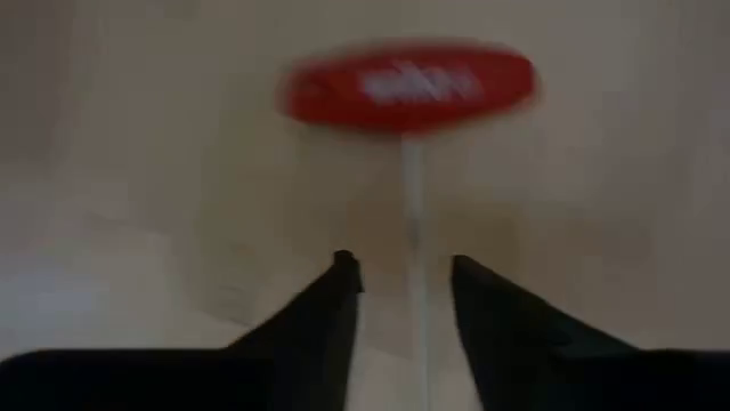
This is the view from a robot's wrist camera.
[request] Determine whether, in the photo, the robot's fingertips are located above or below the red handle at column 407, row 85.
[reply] Below
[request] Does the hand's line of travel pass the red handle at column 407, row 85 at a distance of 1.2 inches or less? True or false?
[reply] False
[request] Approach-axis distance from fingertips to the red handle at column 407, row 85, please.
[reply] ~2.8 centimeters
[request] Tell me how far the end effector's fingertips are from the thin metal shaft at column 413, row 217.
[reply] ~3.1 centimeters
